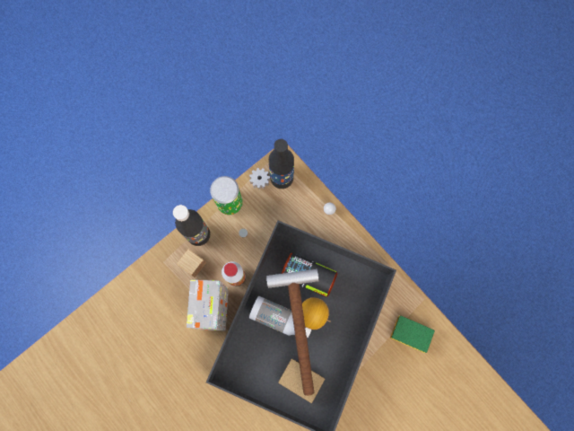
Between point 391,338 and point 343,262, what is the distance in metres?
0.212

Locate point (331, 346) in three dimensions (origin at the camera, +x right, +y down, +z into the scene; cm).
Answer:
(10.5, 30.9, 127.5)

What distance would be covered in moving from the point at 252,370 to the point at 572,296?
158.9 centimetres

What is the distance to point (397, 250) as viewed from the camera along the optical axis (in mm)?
2272

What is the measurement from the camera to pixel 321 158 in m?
2.367

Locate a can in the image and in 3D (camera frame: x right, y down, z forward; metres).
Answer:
(308, 264), at (0.049, 0.114, 1.259)

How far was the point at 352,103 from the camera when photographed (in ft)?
7.964

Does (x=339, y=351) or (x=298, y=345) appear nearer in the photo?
(x=298, y=345)

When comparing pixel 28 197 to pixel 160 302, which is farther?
pixel 28 197

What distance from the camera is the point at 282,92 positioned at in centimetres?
244.0

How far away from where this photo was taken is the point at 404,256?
7.436 ft

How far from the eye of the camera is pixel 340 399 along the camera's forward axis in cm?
124.8

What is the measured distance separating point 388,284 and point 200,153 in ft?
4.443

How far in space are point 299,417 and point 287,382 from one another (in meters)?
0.086

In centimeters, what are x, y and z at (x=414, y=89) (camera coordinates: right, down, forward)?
(58.0, -57.2, 244.4)

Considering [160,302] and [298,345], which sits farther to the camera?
[160,302]

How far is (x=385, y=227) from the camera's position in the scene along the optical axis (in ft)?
7.530

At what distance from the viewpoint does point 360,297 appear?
1.301 metres
